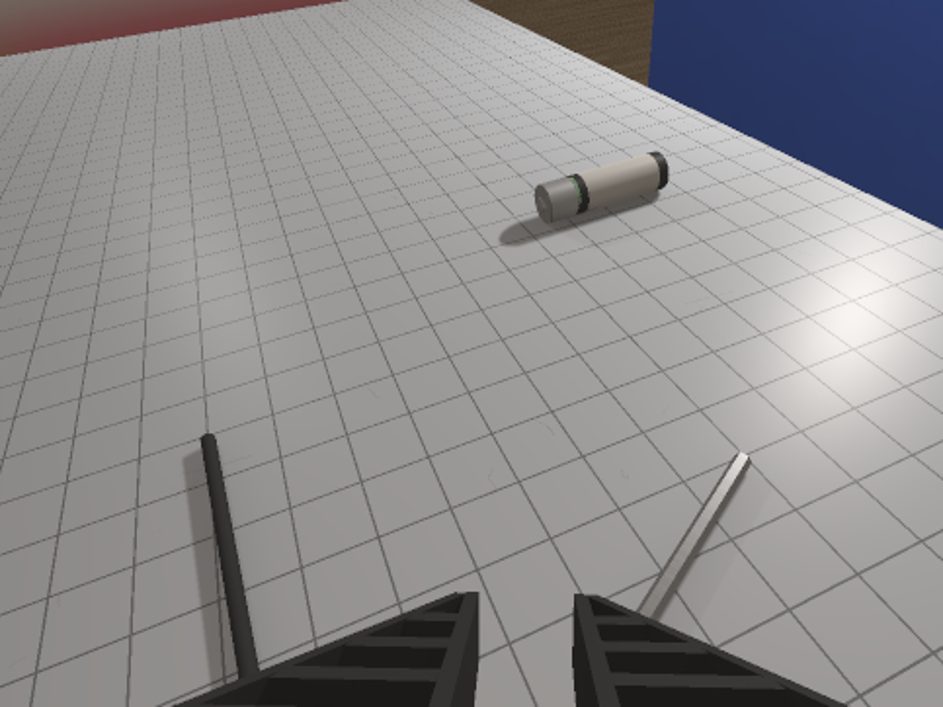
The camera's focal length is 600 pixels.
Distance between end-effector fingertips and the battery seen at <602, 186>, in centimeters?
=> The fingertips are 23 cm from the battery seen at <602, 186>.
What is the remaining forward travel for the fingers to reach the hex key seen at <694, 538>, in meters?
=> Around 0.06 m to go.
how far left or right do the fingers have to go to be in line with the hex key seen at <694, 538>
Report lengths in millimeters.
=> For the hex key seen at <694, 538>: 42 mm right.
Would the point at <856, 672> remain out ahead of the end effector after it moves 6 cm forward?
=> no
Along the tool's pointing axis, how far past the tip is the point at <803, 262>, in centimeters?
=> 17 cm more.
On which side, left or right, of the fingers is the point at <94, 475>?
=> That's left.
